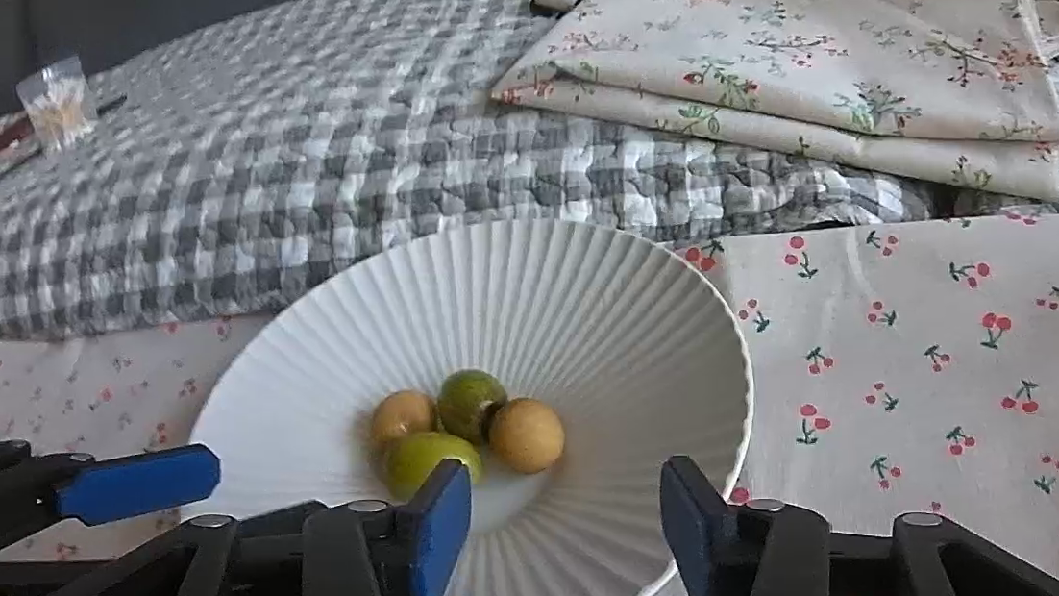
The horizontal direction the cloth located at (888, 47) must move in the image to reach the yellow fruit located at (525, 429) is left.
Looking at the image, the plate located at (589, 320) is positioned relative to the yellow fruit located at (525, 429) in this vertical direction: up.
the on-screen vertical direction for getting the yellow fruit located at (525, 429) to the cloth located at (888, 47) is up
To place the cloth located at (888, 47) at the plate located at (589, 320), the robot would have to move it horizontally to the left in the image.
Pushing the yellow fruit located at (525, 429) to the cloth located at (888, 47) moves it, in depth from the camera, farther
